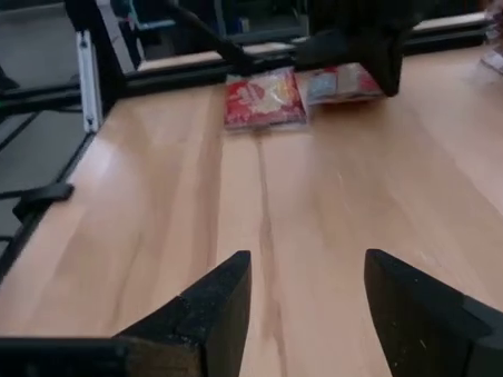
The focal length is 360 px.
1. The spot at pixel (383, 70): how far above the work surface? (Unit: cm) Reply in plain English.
The spot at pixel (383, 70) is 5.6 centimeters above the work surface.
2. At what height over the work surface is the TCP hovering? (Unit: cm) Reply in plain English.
To bring its tips level with the work surface, the hand must descend 12.8 centimeters.
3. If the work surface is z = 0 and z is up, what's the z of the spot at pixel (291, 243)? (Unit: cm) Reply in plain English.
Measured up from the work surface, the spot at pixel (291, 243) is at 0.0 centimeters.
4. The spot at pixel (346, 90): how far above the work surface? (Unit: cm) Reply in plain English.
Relative to the work surface, the height of the spot at pixel (346, 90) is 1.5 centimeters.
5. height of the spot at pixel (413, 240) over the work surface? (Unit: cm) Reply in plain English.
Measured up from the work surface, the spot at pixel (413, 240) is at 0.0 centimeters.
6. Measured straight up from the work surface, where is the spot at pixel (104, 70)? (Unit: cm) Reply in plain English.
Measured up from the work surface, the spot at pixel (104, 70) is at 5.0 centimeters.
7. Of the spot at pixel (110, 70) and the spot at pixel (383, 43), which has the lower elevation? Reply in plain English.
The one that's lower is the spot at pixel (110, 70).
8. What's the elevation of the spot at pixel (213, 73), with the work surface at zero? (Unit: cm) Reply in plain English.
The spot at pixel (213, 73) is 1.7 centimeters above the work surface.
